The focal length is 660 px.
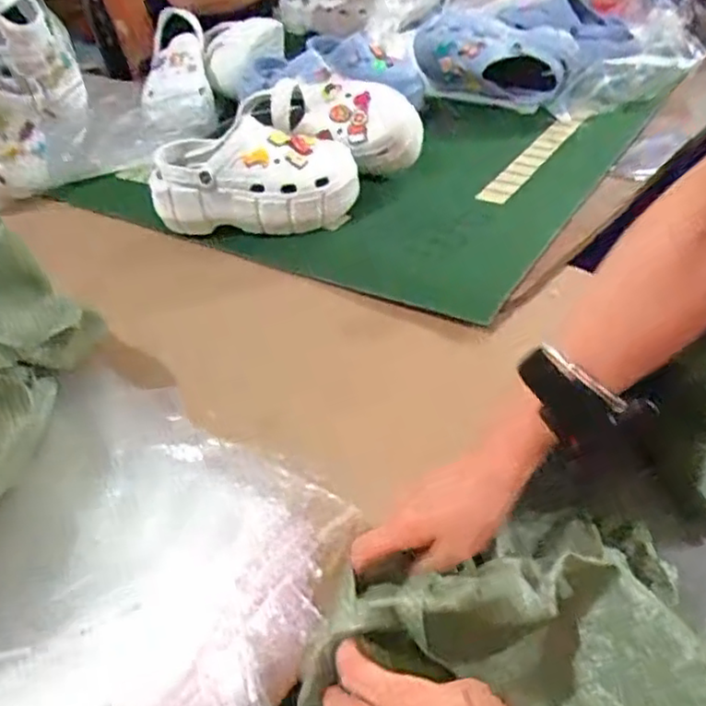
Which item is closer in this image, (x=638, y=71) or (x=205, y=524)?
(x=205, y=524)

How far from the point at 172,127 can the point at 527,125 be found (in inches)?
23.06

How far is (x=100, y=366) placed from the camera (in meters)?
0.58

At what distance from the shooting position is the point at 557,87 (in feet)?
3.49

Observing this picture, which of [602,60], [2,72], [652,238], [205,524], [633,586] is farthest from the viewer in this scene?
[602,60]

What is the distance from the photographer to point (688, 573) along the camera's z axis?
4.109 ft

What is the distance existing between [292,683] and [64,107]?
88.4cm

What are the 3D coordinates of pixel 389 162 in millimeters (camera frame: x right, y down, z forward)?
(50, -261, 910)

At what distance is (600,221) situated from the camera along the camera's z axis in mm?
825

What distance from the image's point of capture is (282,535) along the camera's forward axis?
458 millimetres

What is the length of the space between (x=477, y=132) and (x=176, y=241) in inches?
20.50

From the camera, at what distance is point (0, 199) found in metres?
0.97

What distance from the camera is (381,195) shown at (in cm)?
90.9

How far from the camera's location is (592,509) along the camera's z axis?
1.23m

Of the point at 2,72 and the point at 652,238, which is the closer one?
the point at 652,238

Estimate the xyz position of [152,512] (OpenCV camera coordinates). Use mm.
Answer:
(-142, 113, 470)

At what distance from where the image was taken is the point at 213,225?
83.7cm

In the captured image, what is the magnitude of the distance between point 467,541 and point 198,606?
0.17 m

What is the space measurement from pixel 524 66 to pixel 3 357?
95.4 cm

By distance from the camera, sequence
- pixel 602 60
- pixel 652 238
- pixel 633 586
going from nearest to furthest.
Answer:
1. pixel 652 238
2. pixel 633 586
3. pixel 602 60

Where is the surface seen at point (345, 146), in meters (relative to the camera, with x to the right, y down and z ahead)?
(-0.010, -0.272, 0.874)

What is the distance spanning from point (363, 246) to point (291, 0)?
3.435 ft

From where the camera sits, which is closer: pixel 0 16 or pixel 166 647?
pixel 166 647
